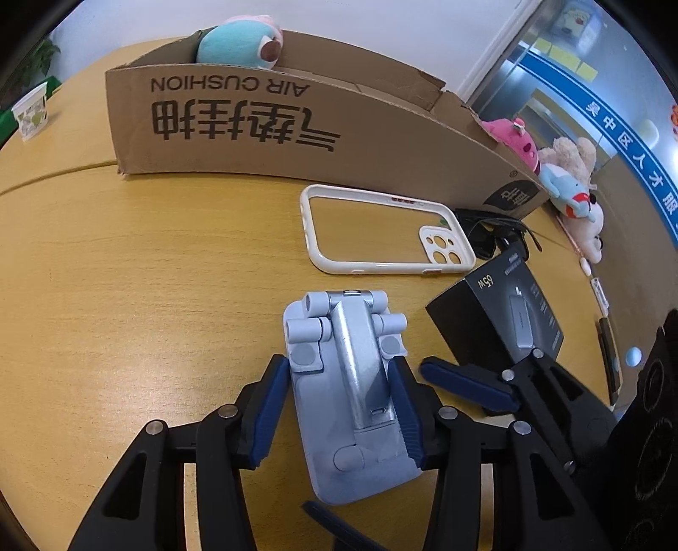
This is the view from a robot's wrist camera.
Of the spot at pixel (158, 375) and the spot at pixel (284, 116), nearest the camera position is the spot at pixel (158, 375).
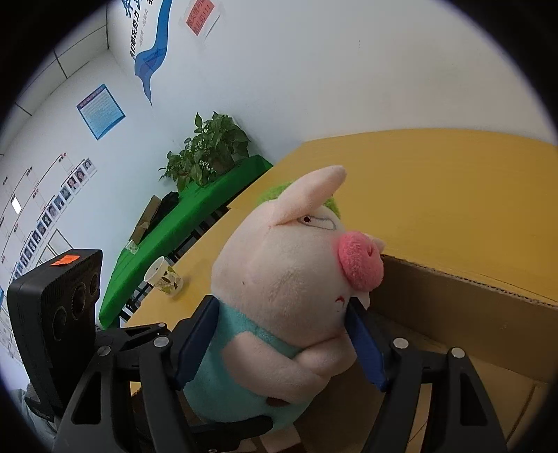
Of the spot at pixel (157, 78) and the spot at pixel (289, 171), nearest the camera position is the spot at pixel (289, 171).
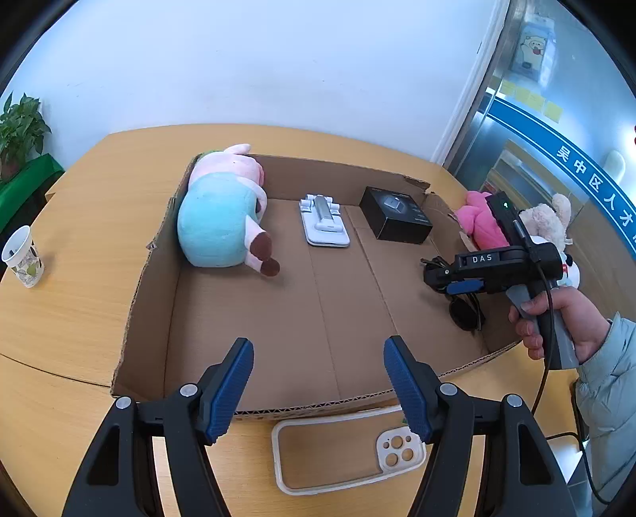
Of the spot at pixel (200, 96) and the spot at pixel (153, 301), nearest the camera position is the spot at pixel (153, 301).
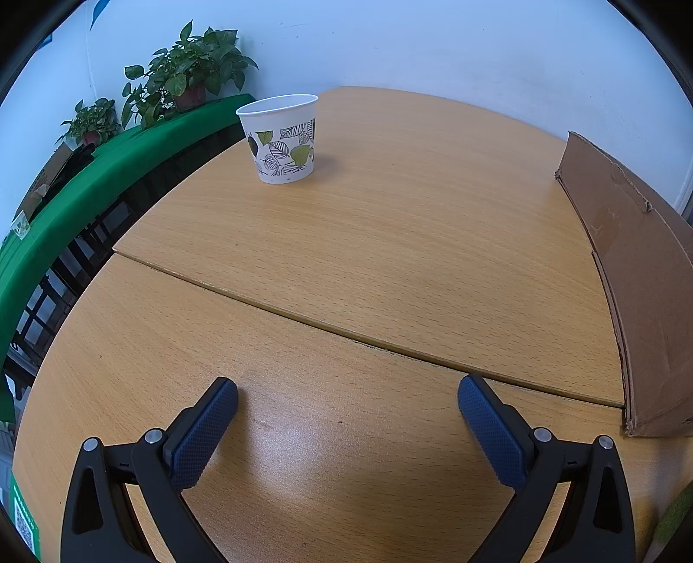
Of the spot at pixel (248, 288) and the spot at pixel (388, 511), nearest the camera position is the spot at pixel (388, 511).
